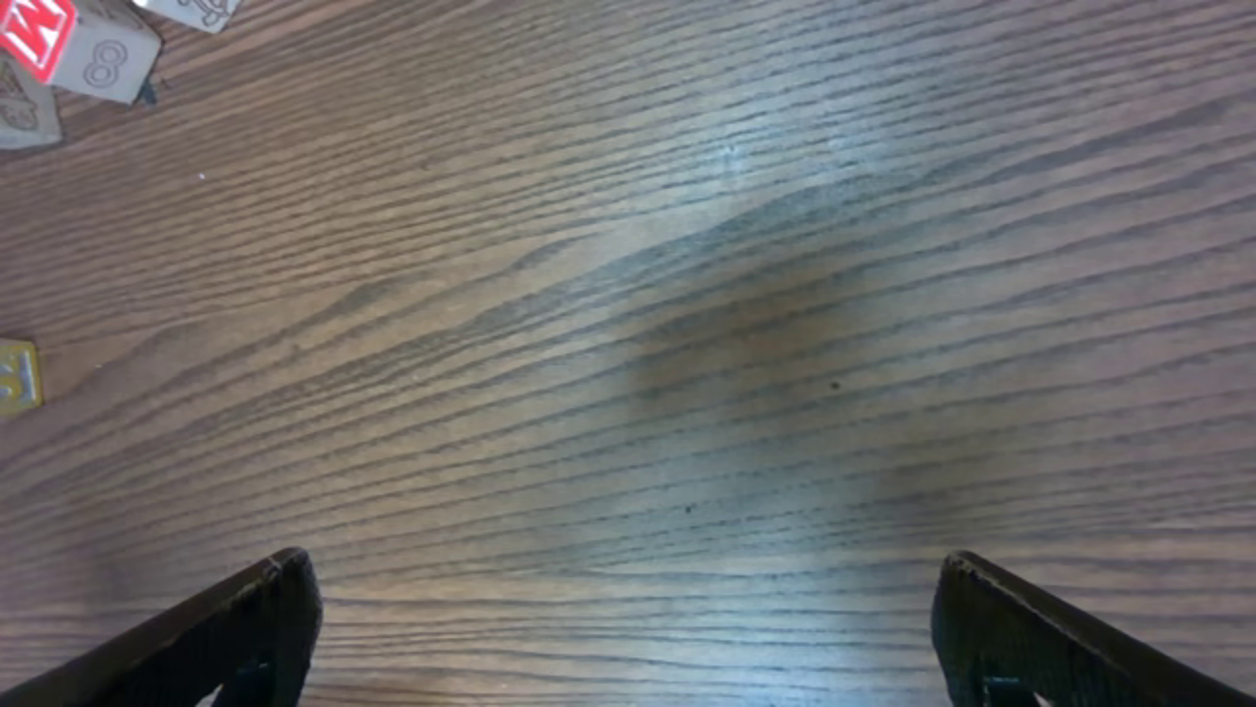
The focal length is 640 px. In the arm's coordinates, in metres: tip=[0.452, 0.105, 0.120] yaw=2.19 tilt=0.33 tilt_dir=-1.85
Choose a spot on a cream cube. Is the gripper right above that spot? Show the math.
Cream cube: at (36, 118)
Spot straight below the gripper: (701, 392)
Gap right in the picture ≈ -0.271 m
Gap up in the picture ≈ 0.099 m
Picture right, in the arm's axes = (cos(yaw), sin(yaw)) = (cos(2.19), sin(2.19)) = (-0.580, 0.814)
Picture up, in the arm's axes = (-sin(yaw), cos(yaw)) = (-0.814, -0.580)
Move = gap right * picture right + gap up * picture up = -0.271 * (-0.580, 0.814) + 0.099 * (-0.814, -0.580) = (0.077, -0.278) m
Target = tip + move = (0.452, 0.105) + (0.077, -0.278) = (0.529, -0.173) m
Length of the move = sqrt(0.077^2 + (-0.278)^2) = 0.288 m
Lined up (within 0.02 m)? 0.288 >= 0.02, so no
